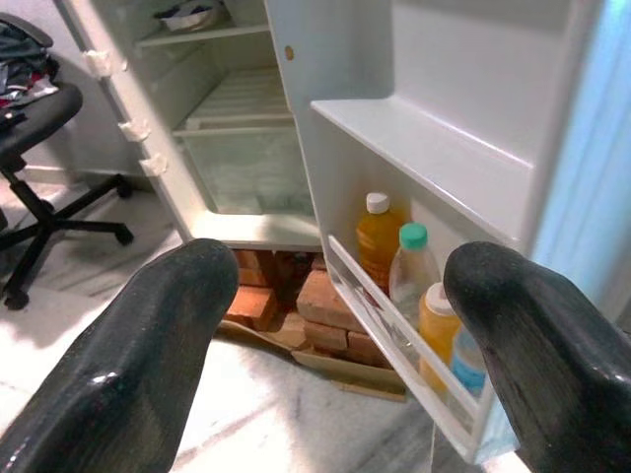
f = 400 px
Query: Which is nearer to us in this shot, the orange-capped bottle at (439, 326) or the orange bottle at (380, 241)?
Result: The orange-capped bottle.
Query: Checking: how far is the green-capped bottle at (413, 269) from my camera right now?
Result: 46.7 centimetres.
Query: What's the distance to the point at (245, 397) from the camera position?
Result: 86.8 centimetres.
Query: Report the depth value at the point at (595, 77).
Result: 17.5 centimetres.
